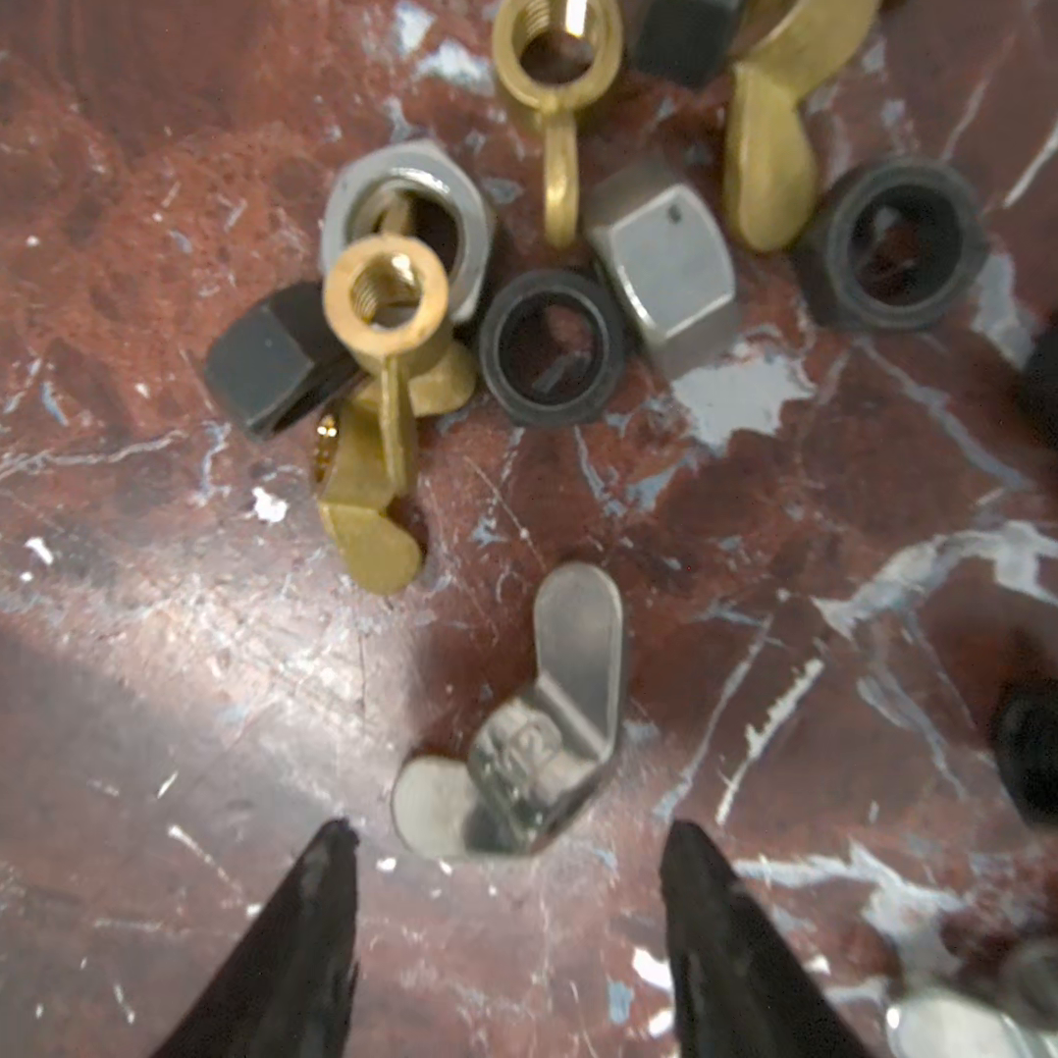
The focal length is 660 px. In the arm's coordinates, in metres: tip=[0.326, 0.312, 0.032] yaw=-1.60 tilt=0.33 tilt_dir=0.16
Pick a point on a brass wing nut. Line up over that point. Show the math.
Brass wing nut: at (555, 0)
Spot straight below the gripper: (514, 830)
Offset right in the picture ≈ 0.005 m
Offset up in the picture ≈ 0.108 m
Picture right, in the arm's axes = (cos(yaw), sin(yaw)) = (cos(-1.60), sin(-1.60)) = (-0.029, -1.000)
Picture up, in the arm's axes = (-sin(yaw), cos(yaw)) = (1.000, -0.029)
Move = offset right * picture right + offset up * picture up = 0.005 * (-0.029, -1.000) + 0.108 * (1.000, -0.029) = (0.108, -0.008) m
Target = tip + move = (0.326, 0.312) + (0.108, -0.008) = (0.434, 0.304) m
Distance to move = sqrt(0.108^2 + (-0.008)^2) = 0.108 m
Lined up already (within 0.02 m)? 0.108 >= 0.02, so no
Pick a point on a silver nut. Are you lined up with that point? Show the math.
Silver nut: at (654, 234)
Spot straight below the gripper: (514, 830)
Offset right in the picture ≈ 0.017 m
Offset up in the picture ≈ 0.079 m
Picture right, in the arm's axes = (cos(yaw), sin(yaw)) = (cos(-1.60), sin(-1.60)) = (-0.029, -1.000)
Picture up, in the arm's axes = (-sin(yaw), cos(yaw)) = (1.000, -0.029)
Move = offset right * picture right + offset up * picture up = 0.017 * (-0.029, -1.000) + 0.079 * (1.000, -0.029) = (0.079, -0.019) m
Target = tip + move = (0.326, 0.312) + (0.079, -0.019) = (0.405, 0.293) m
Distance to move = sqrt(0.079^2 + (-0.019)^2) = 0.081 m
Lined up (within 0.02 m)? 0.081 >= 0.02, so no
